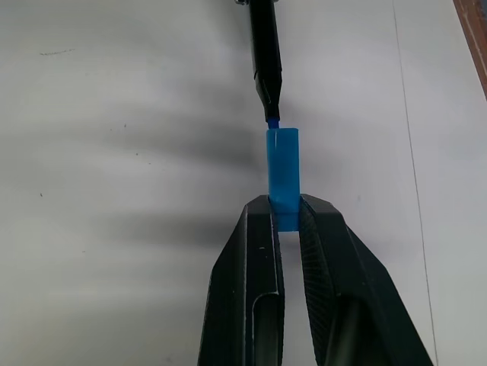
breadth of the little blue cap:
0.010 m
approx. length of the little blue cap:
0.033 m
